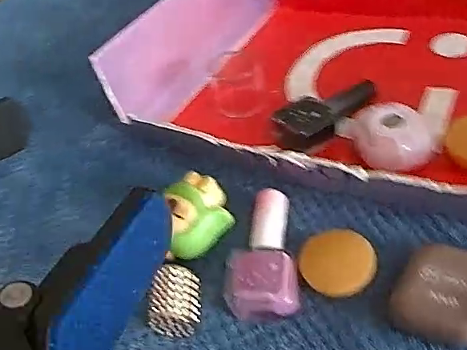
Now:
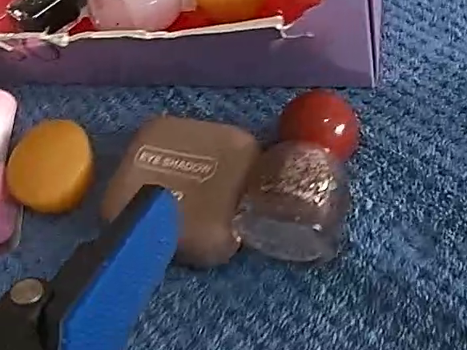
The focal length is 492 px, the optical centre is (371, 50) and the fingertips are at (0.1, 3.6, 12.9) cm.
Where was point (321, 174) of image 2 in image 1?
out of view
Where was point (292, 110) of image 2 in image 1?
out of view
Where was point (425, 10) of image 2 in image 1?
out of view
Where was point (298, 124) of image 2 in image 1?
out of view
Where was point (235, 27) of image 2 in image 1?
out of view
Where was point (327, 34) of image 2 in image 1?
out of view
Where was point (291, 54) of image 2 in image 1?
out of view
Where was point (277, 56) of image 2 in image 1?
out of view
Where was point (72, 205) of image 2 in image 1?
[353, 294]
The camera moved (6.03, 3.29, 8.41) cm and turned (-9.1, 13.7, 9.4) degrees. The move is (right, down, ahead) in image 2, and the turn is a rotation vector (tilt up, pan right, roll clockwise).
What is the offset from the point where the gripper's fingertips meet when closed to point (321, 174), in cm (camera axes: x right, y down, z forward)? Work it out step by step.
Match in image 1: out of view, so can't triangulate
Estimated depth ≈ 13.3 cm
Right of the camera = (x - centre x) * depth / focal length = (321 - 371) * 13.3 / 492 = -1.4 cm
Down from the camera = (y - centre y) * depth / focal length = (174 - 50) * 13.3 / 492 = 3.4 cm
From the fingertips = (right, down, depth) - fingertips = (-1.4, 3.4, 13.3) - (0.1, 3.6, 12.9) = (-1.5, -0.2, 0.4) cm
Between the fingers? yes
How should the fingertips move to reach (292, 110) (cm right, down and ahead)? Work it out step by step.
Match in image 1: out of view, so can't triangulate
Estimated depth ≈ 15.4 cm
Right of the camera = (x - centre x) * depth / focal length = (292 - 371) * 15.4 / 492 = -2.5 cm
Down from the camera = (y - centre y) * depth / focal length = (110 - 50) * 15.4 / 492 = 1.9 cm
From the fingertips = (right, down, depth) - fingertips = (-2.5, 1.9, 15.4) - (0.1, 3.6, 12.9) = (-2.6, -1.7, 2.5) cm
Between the fingers? no
